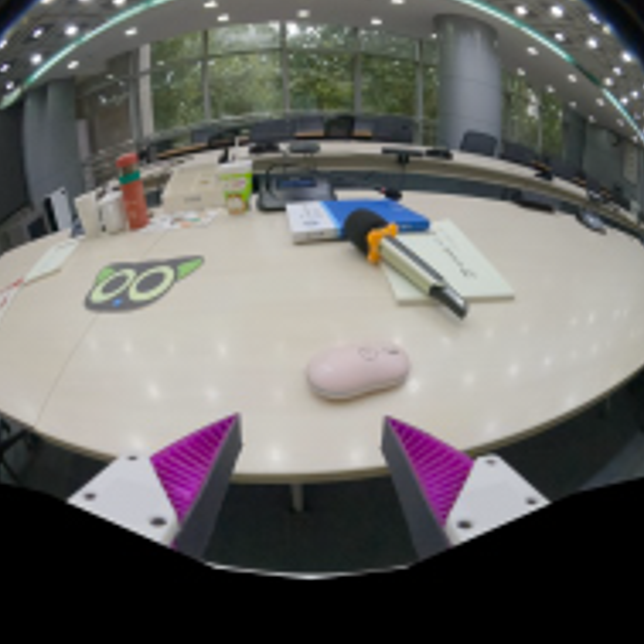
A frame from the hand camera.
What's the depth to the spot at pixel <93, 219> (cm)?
65.3 centimetres
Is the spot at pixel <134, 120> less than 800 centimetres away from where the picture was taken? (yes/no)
yes
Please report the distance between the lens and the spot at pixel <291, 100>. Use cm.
410.0 centimetres
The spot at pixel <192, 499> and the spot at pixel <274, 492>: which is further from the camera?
the spot at pixel <274, 492>
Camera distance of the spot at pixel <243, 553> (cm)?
66.0 centimetres
